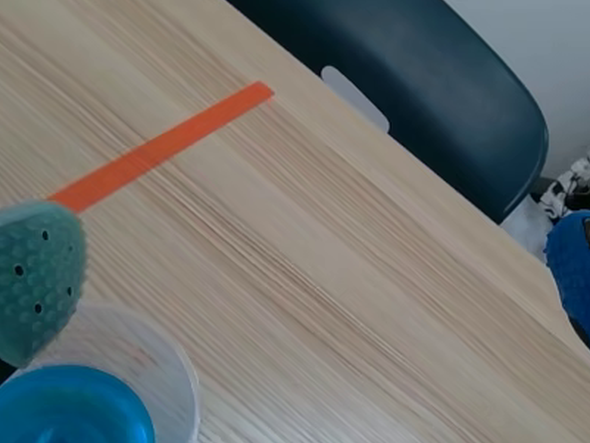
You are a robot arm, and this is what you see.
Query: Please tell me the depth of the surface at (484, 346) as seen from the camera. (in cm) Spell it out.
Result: Forty-five centimetres
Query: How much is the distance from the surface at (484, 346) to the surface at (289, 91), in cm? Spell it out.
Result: Twenty-eight centimetres
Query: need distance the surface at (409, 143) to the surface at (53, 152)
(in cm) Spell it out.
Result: Thirty-eight centimetres
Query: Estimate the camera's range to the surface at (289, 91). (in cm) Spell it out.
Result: Fifty-four centimetres
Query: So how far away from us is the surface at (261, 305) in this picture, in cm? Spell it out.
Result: Thirty-nine centimetres
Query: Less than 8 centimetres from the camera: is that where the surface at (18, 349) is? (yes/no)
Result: No
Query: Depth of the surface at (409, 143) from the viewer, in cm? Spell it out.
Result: Sixty-four centimetres
